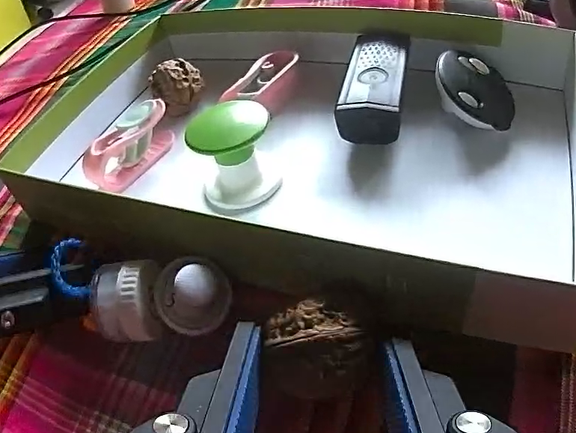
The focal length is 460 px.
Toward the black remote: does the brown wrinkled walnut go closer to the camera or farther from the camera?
Farther.
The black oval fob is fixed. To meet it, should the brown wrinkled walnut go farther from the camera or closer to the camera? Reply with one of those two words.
Farther.
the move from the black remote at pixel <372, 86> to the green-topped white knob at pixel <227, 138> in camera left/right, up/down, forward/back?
5.6cm to the left / 2.7cm down / 2.3cm back.
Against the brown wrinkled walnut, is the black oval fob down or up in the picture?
Up.
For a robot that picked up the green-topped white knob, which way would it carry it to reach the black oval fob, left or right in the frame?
Right.
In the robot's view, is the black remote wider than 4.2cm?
No.
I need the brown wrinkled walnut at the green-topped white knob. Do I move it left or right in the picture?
Left.
